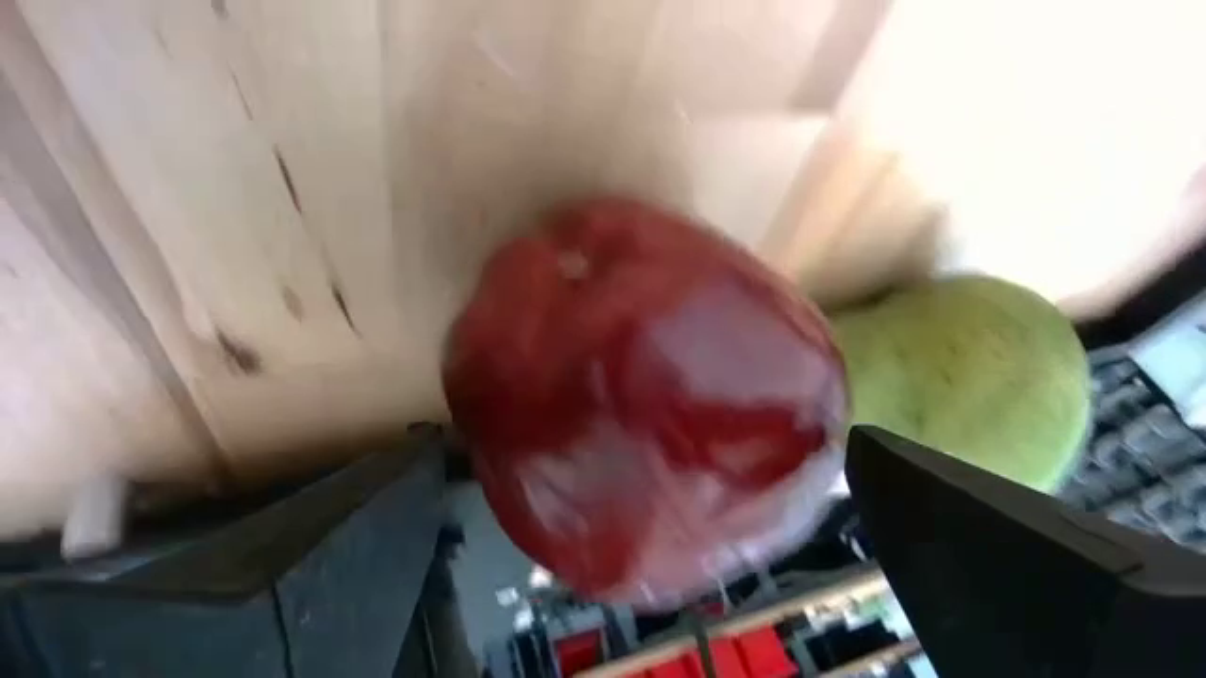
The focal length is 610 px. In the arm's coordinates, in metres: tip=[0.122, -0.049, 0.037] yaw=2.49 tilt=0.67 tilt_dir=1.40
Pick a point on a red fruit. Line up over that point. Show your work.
Red fruit: at (647, 375)
Where the gripper would land: (657, 447)
Offset right in the image ≈ -0.002 m
Offset up in the image ≈ 0.020 m
Image right, in the arm's axes = (cos(yaw), sin(yaw)) = (cos(2.49), sin(2.49)) = (-0.795, 0.606)
Image up, in the arm's axes = (-sin(yaw), cos(yaw)) = (-0.606, -0.795)
Move = offset right * image right + offset up * image up = -0.002 * (-0.795, 0.606) + 0.020 * (-0.606, -0.795) = (-0.011, -0.017) m
Goal = tip + move = (0.122, -0.049) + (-0.011, -0.017) = (0.111, -0.066) m
Distance to move = sqrt((-0.011)^2 + (-0.017)^2) = 0.02025 m
Lined up before moving (within 0.02 m)? 0.02025 >= 0.02, so no
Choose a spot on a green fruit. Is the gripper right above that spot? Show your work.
Green fruit: at (965, 351)
Where the gripper would land: (657, 447)
Offset right in the image ≈ 0.106 m
Offset up in the image ≈ -0.042 m, ignoring height (the point only appears above the landing spot because of the viewpoint)
Image right, in the arm's axes = (cos(yaw), sin(yaw)) = (cos(2.49), sin(2.49)) = (-0.795, 0.606)
Image up, in the arm's axes = (-sin(yaw), cos(yaw)) = (-0.606, -0.795)
Move = offset right * image right + offset up * image up = 0.106 * (-0.795, 0.606) + (-0.042) * (-0.606, -0.795) = (-0.059, 0.098) m
Goal = tip + move = (0.122, -0.049) + (-0.059, 0.098) = (0.063, 0.049) m
Distance to move = sqrt((-0.059)^2 + 0.098^2) = 0.114 m
Lined up (within 0.02 m)? 0.114 >= 0.02, so no
